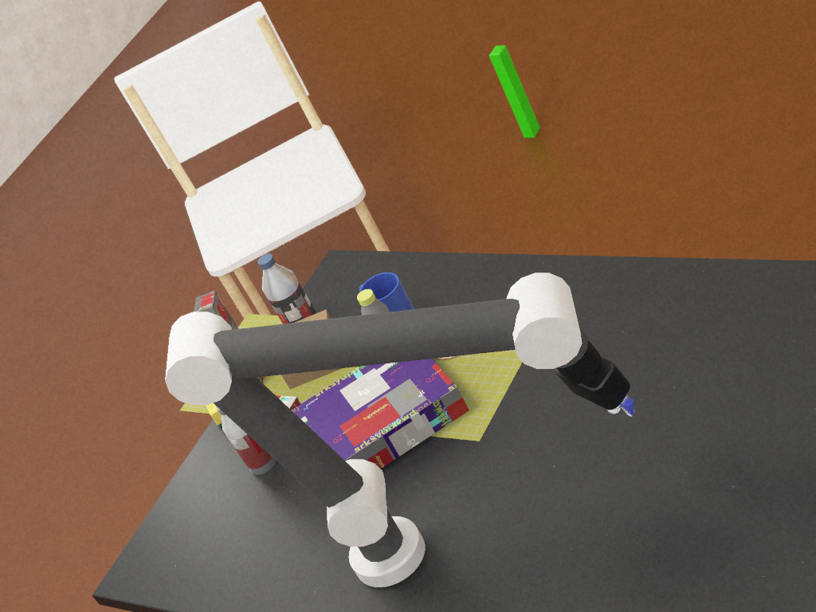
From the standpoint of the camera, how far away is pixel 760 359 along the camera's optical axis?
2426 mm

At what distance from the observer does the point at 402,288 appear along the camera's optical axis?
9.156 ft

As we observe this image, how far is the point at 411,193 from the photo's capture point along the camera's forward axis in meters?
4.559

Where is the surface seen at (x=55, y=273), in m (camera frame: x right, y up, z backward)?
(-1.154, 0.106, -5.033)

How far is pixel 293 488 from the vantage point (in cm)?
263.5

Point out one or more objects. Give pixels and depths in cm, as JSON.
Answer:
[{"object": "box", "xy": [383, 409], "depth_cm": 260.0}]

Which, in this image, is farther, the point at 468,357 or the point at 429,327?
the point at 468,357

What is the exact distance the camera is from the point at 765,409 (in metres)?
2.344

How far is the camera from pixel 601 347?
259.3cm

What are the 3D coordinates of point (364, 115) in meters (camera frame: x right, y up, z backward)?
(-0.141, 0.622, -5.009)

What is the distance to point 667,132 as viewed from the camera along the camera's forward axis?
4.279 metres

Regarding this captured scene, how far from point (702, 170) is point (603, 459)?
185.8cm

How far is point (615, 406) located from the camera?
2.174 m

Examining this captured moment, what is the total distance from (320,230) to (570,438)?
2245 millimetres

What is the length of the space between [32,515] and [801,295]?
238.4 cm

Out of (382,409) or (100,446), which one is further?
(100,446)

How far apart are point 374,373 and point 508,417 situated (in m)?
0.268

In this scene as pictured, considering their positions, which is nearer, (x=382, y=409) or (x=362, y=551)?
(x=362, y=551)
